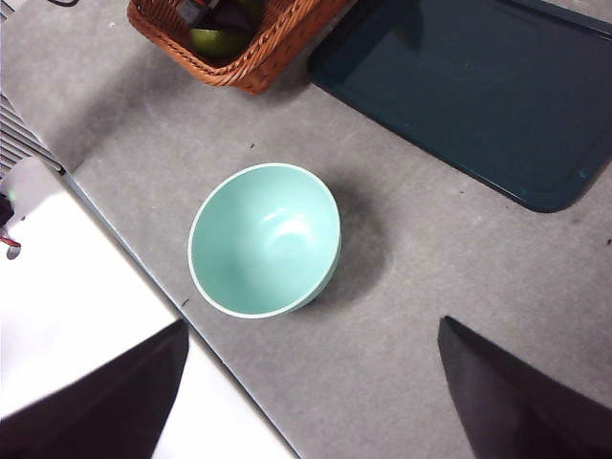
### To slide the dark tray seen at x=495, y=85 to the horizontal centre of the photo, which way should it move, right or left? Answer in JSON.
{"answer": "left"}

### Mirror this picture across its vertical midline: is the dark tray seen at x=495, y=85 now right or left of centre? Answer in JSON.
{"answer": "left"}

